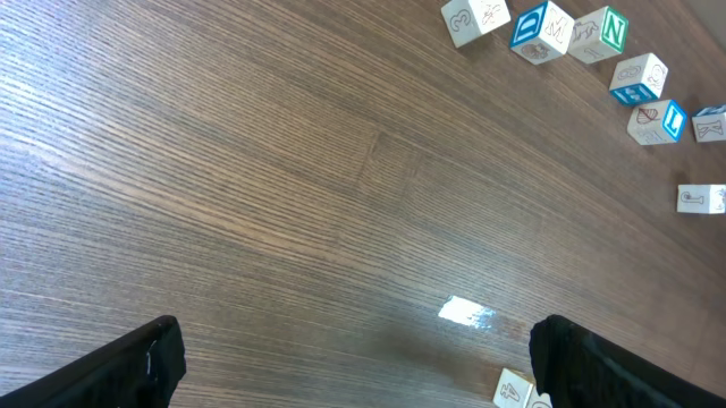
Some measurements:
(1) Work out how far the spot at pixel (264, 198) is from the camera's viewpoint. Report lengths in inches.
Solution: 8.7 inches
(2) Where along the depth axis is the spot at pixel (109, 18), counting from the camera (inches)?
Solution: 7.3 inches
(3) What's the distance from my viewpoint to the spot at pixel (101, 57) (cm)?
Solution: 18.5 centimetres
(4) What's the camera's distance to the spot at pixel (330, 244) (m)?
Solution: 0.239 metres
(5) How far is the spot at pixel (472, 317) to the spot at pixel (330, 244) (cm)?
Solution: 13.4 centimetres
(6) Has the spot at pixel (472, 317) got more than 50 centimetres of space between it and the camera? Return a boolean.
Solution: False
